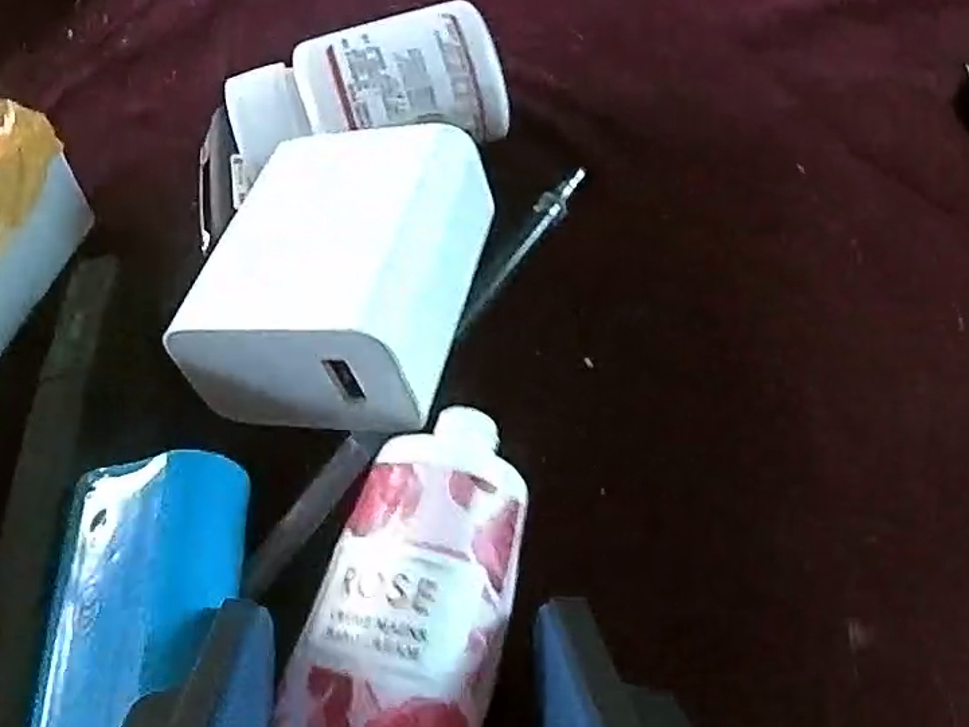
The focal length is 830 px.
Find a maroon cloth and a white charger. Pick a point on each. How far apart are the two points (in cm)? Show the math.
Maroon cloth: pixel (883, 414), depth: about 13.3 cm
White charger: pixel (323, 312), depth: about 13.1 cm
Offset in the image plane: about 10.1 cm
Depth offset = 13.3 - 13.1 = 0.2 cm
Total distance = sqrt(offset in the image plane^2 + depth offset^2) = sqrt(10.1^2 + 0.2^2) = 10.1 cm
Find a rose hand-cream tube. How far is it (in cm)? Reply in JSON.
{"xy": [390, 669], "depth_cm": 11.3}
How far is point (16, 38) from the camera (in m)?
0.28
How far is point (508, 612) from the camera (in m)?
0.12
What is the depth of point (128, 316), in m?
0.18
